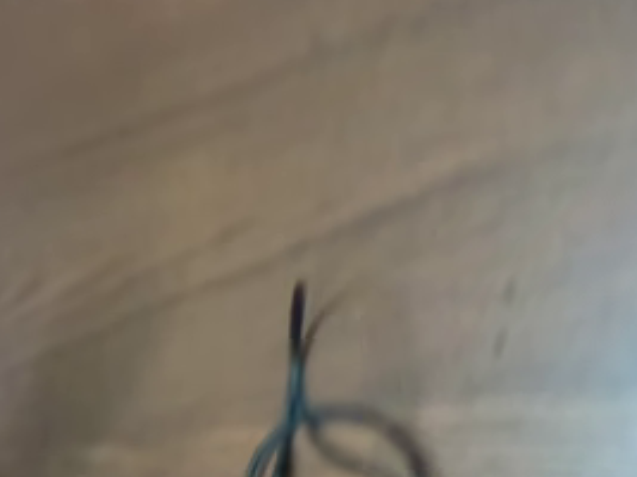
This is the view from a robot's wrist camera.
Prompt: Please identify which of the spot at (58, 473) and the spot at (280, 265) is nearest the camera.
Response: The spot at (280, 265) is closest.

Prompt: Under 240 millimetres from the camera, the spot at (499, 41)?
Response: No.

Prompt: whether the spot at (72, 382) is farther from the viewer than the spot at (299, 320)
Response: Yes.

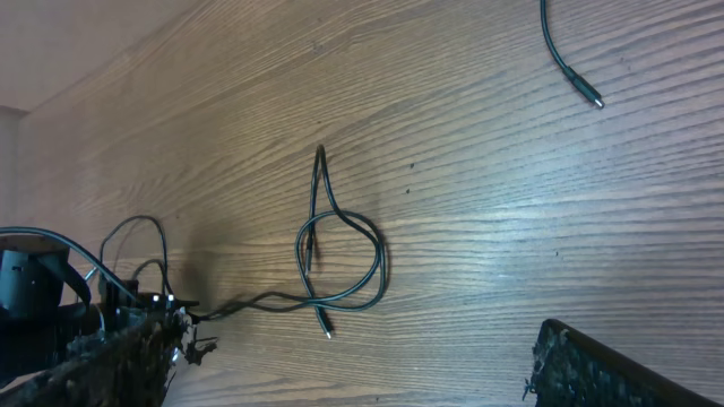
Prompt: Please identify which of the spot at (169, 135) and the spot at (669, 361) is nearest the camera.
Response: The spot at (669, 361) is closest.

Prompt: Under 600 millimetres from the camera, the spot at (503, 221)?
Response: Yes.

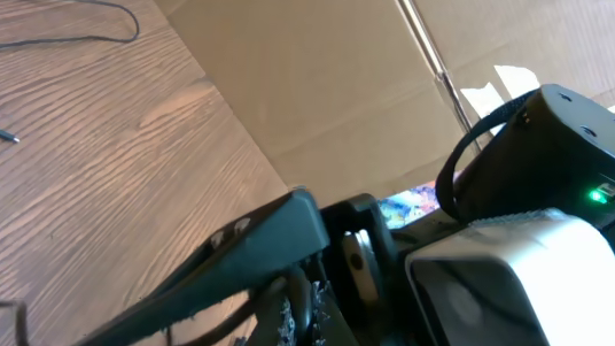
Prompt: Please identify which of the spot at (510, 64) and the spot at (165, 251) is nearest the camera.
Response: The spot at (165, 251) is closest.

Prompt: Under 270 millimetres from the camera, the spot at (143, 159)?
Response: No.

